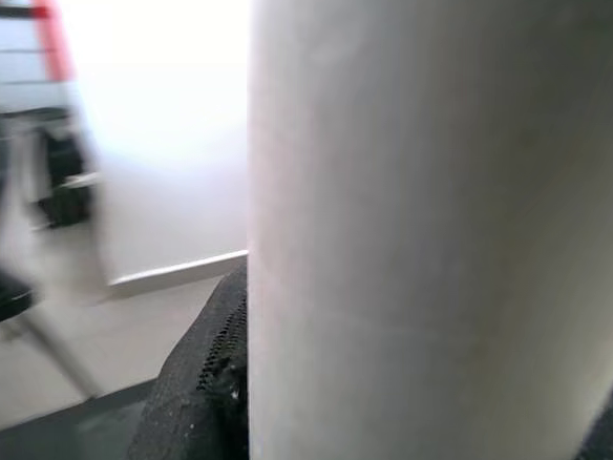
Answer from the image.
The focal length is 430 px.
(1) Depth reading at the surface at (612,299)? In inches, please. No need to be exact.
Solution: The surface at (612,299) sits about 2 inches away.
(2) Checking: how far is the surface at (585,357) from my camera right now? In inches, please. No need to be exact.
Solution: It's roughly 2 inches from the lens.
(3) In three-dimensional space, how far apart are the surface at (444,190) and the surface at (438,368)? In inches, please. No need to be exact.
Solution: I'd say 1 inch.
(4) Estimate depth: the surface at (500,9). In inches, please. No need to be exact.
Solution: 2 inches, roughly.
